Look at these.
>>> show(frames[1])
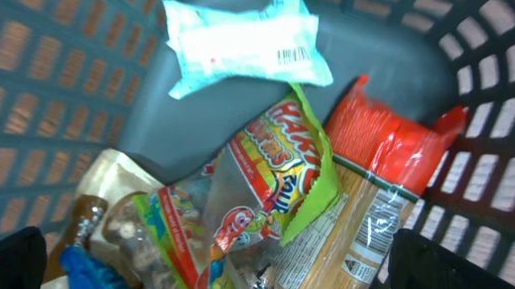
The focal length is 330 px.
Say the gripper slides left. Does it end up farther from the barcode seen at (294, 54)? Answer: Yes.
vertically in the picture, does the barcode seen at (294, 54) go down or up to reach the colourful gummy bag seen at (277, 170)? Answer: Down.
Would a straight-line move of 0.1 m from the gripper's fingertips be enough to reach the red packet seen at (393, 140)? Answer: No.
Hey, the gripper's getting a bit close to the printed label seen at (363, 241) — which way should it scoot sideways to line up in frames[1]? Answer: Right.
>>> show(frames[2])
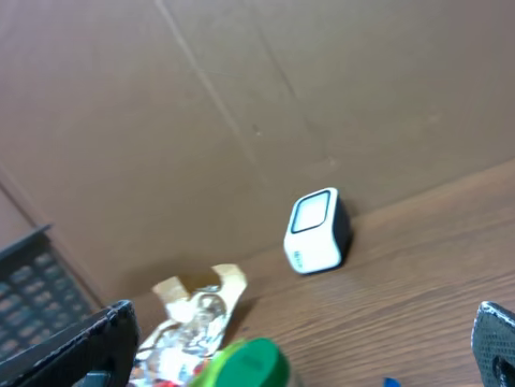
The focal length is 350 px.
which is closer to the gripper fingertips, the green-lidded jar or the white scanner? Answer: The green-lidded jar.
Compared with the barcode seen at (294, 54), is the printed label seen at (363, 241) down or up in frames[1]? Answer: Down.
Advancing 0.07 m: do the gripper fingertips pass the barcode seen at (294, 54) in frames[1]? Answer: No.
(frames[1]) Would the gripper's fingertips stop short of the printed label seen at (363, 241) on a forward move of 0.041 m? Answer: Yes.
